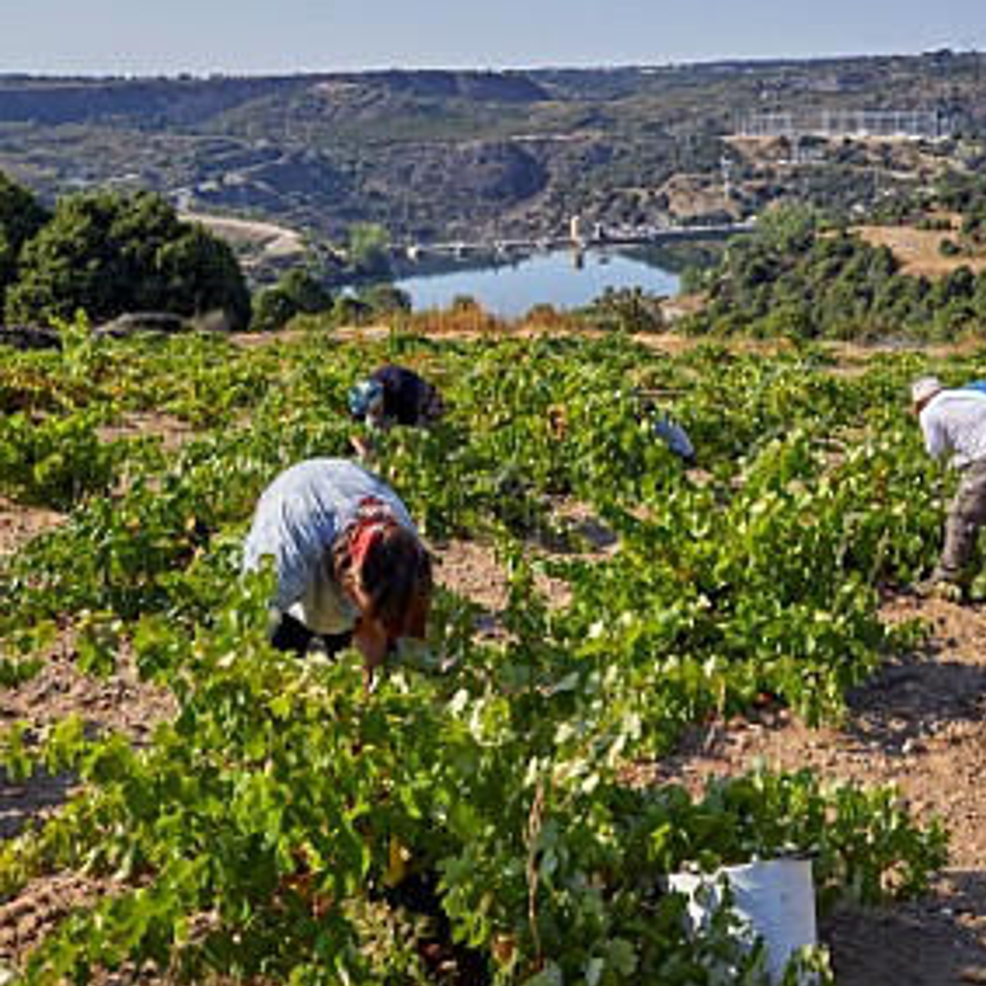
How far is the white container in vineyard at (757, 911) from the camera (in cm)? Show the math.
Opposite edges: (668, 889), (814, 889)
True size ≈ 32.7 cm
Size in pixels = 814 − 668 = 146 px
Focal length ≈ 1470 px
Depth = focal length × true size ÷ size in pixels = 1470 × 32.7 ÷ 146 = 329.2 cm
